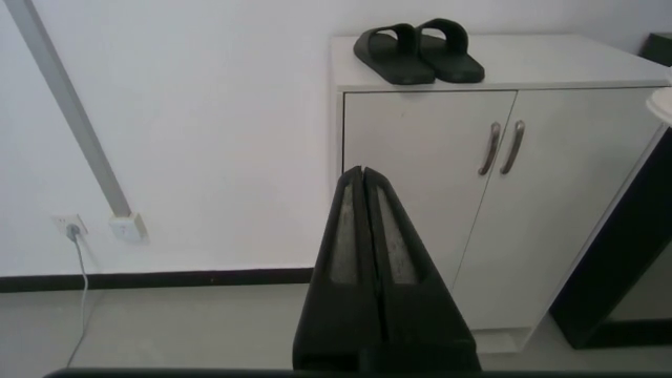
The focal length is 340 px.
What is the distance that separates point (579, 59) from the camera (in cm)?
51.3

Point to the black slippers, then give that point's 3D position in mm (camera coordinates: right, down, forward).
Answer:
(418,53), at (123, -201, 494)

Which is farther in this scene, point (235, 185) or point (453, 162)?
point (235, 185)

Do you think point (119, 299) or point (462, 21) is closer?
point (462, 21)

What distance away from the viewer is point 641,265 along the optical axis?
649 mm

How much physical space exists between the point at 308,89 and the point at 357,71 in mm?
247

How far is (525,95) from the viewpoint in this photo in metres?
0.446

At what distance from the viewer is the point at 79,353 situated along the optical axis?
2.783ft

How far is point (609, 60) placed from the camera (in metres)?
0.510

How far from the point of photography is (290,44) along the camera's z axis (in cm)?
64.3

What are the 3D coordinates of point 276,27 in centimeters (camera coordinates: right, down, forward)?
(-10.4, -30.0, 62.6)

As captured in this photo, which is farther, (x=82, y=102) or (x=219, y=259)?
(x=219, y=259)

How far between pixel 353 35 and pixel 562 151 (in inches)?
15.97

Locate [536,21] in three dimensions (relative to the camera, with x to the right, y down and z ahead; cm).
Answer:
(38.9, -32.6, 64.8)

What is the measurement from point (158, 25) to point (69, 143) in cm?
33.4

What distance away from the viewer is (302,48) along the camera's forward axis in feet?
2.125

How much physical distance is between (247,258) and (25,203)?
0.534 meters

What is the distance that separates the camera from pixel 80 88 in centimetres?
66.6
